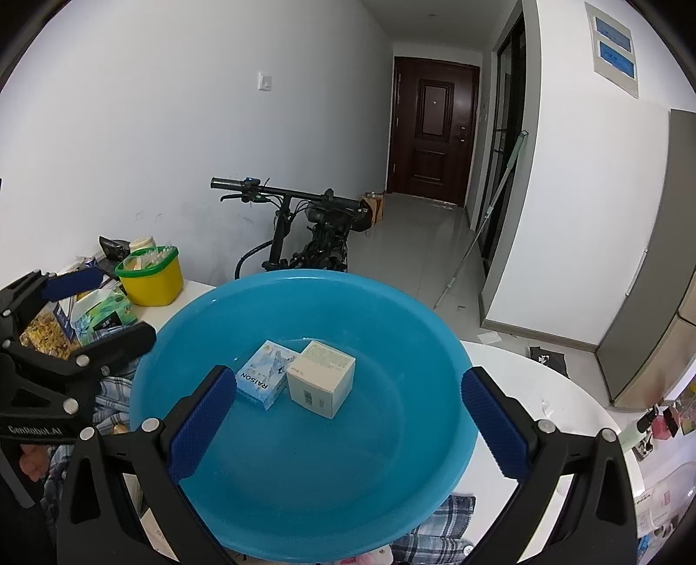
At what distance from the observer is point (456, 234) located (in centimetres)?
275.7

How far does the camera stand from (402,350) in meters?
0.320

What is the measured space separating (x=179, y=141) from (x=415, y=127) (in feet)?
11.362

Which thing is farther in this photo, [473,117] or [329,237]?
[473,117]

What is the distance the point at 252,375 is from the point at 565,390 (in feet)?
1.548

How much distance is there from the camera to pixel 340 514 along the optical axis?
16.9 centimetres

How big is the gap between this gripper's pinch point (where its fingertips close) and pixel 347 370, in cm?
15.9

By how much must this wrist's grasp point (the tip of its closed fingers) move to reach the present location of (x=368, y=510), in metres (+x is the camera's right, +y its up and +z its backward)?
(0.017, -0.138, -0.031)

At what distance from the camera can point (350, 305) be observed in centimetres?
36.6

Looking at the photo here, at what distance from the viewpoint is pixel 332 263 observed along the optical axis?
60.46 inches

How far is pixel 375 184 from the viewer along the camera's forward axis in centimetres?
324.7

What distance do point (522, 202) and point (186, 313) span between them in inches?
55.49

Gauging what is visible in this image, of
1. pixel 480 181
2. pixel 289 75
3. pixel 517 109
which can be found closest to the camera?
pixel 289 75

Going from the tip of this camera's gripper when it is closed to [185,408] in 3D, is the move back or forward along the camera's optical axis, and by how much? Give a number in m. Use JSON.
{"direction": "back", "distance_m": 0.059}

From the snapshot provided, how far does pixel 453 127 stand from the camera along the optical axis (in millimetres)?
2988

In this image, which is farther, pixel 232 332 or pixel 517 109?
pixel 517 109

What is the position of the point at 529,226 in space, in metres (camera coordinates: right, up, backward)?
(0.924, 0.324, -1.097)

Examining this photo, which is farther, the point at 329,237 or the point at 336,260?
the point at 336,260

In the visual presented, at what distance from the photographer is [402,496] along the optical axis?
0.156 m

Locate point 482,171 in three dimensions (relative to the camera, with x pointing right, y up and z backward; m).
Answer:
(1.518, 1.332, -2.503)

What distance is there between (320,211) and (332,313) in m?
0.865

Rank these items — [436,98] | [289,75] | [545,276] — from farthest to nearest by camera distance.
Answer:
1. [436,98]
2. [545,276]
3. [289,75]

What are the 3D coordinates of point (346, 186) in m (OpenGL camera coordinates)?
(0.000, 0.945, -2.298)

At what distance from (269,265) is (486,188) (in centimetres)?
267.3

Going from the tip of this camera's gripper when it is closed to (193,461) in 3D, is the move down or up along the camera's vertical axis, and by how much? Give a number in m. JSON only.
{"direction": "down", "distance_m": 0.019}

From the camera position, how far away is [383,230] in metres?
2.699

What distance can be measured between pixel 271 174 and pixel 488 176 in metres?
2.406
